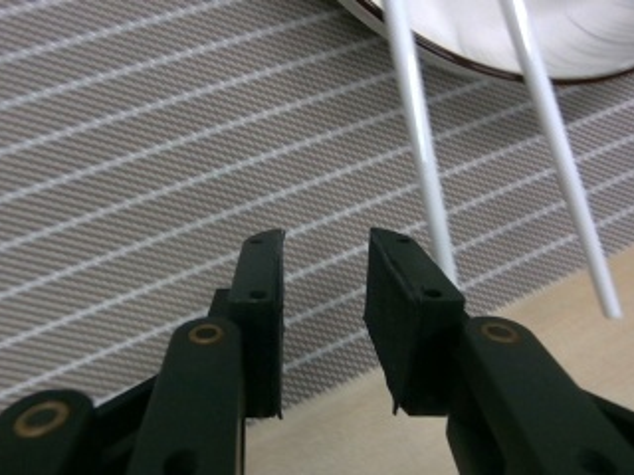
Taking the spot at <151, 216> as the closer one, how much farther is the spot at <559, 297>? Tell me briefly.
By about 1.4 inches.

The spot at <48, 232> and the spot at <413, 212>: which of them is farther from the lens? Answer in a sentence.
The spot at <413, 212> is more distant.

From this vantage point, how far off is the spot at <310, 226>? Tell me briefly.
Looks like 5.4 inches.

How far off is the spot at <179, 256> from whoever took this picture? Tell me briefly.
Somewhere near 5.0 inches.

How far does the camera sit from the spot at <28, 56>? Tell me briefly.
4.7 inches from the camera.

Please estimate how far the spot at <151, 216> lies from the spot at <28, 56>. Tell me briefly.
Roughly 2.3 inches in a straight line.

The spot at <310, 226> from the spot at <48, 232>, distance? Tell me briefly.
Roughly 3.0 inches in a straight line.

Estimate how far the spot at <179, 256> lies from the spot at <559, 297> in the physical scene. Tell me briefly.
5.3 inches

